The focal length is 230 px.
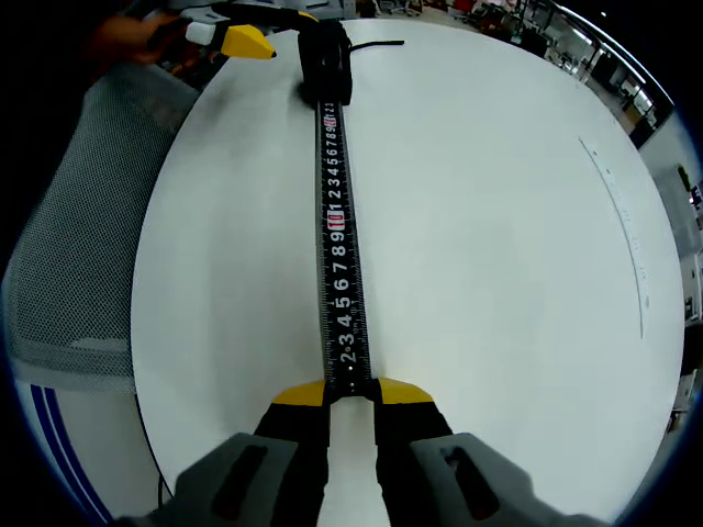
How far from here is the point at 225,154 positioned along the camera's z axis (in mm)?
178

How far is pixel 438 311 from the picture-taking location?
134 mm

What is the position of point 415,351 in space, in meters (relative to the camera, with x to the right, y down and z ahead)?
(0.036, 0.048, 0.129)

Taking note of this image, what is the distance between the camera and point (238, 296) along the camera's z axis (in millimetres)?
142

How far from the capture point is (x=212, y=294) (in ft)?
0.470

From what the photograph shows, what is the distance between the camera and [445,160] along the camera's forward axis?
6.38 inches

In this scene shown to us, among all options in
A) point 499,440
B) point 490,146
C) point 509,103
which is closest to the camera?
point 499,440

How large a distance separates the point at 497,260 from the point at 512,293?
0.084 ft

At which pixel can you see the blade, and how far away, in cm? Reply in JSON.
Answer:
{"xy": [337, 220], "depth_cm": 13.4}

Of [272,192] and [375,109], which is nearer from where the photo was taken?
[272,192]

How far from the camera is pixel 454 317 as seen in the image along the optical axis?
133 millimetres

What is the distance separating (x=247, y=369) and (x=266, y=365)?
0.048 feet

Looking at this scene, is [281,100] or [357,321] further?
[281,100]

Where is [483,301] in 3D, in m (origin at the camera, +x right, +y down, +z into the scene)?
(0.083, 0.019, 0.134)

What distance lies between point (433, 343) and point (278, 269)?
0.354 feet

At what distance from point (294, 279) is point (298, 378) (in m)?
0.062

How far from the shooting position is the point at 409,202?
153mm

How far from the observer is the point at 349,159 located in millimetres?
165
